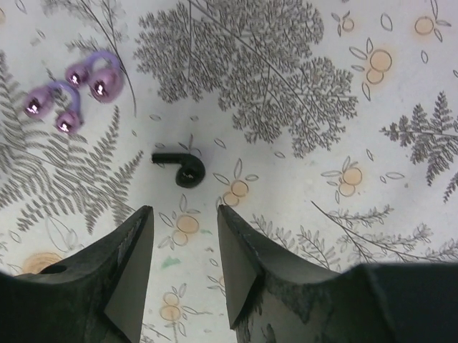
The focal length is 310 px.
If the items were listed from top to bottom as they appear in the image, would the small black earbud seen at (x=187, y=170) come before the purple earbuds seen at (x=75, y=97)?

No

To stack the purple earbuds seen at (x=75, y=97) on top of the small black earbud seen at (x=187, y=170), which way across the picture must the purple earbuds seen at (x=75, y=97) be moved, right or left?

Right

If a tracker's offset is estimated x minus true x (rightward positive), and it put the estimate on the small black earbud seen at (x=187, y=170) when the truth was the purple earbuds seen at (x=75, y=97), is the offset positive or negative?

Positive

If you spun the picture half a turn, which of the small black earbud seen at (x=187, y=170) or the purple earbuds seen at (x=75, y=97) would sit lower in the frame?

The purple earbuds

